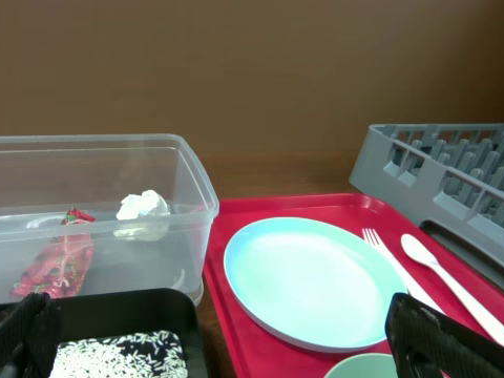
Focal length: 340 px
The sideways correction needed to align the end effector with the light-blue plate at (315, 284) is 0.095 m to the right.
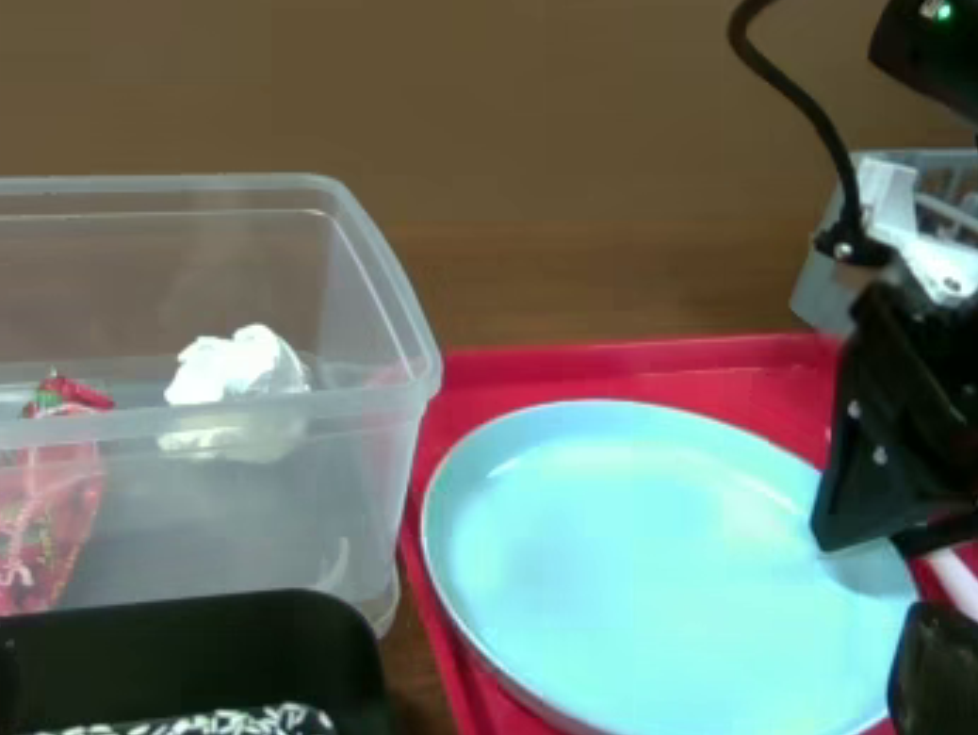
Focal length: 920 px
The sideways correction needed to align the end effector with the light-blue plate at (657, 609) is 0.075 m to the right.
